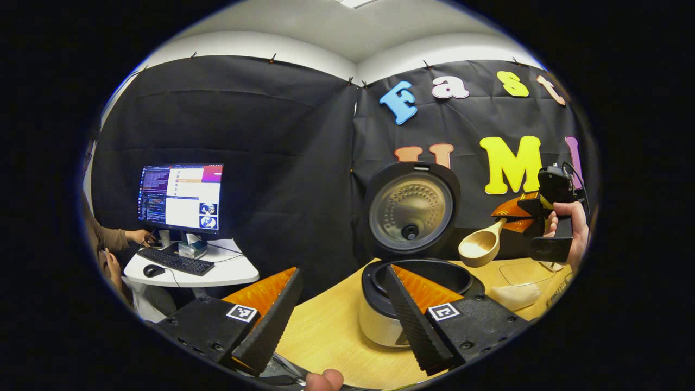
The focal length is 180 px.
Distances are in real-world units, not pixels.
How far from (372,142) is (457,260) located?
85.1 centimetres

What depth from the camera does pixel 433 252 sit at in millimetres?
352

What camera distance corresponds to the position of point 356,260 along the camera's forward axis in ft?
3.14

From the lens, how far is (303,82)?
78.5 centimetres

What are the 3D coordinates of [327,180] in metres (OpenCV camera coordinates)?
(-0.100, -0.102, 0.935)

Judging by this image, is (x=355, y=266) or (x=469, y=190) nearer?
(x=469, y=190)

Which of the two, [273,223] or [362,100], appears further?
[362,100]

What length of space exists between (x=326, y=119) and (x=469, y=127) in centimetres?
78.7

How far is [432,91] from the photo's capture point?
69.4cm

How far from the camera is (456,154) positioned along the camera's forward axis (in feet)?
2.13

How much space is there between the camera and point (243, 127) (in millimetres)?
644

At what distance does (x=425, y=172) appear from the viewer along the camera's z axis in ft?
0.94

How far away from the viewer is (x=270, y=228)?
782 mm

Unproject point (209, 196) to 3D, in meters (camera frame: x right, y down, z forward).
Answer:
(-0.412, -0.002, 0.403)

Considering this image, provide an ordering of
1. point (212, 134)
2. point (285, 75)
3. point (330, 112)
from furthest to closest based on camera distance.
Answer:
point (330, 112) → point (285, 75) → point (212, 134)

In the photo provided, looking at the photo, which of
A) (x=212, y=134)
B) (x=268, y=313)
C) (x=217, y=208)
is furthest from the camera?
(x=212, y=134)

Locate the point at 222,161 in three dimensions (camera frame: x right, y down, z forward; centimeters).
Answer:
(-55.3, -18.0, 61.1)

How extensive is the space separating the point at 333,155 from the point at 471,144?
2.404 feet

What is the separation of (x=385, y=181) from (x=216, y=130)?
0.77m

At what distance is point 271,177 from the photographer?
786mm

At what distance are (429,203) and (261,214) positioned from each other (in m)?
0.73

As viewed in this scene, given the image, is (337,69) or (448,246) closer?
(448,246)

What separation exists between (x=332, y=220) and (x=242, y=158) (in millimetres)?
594
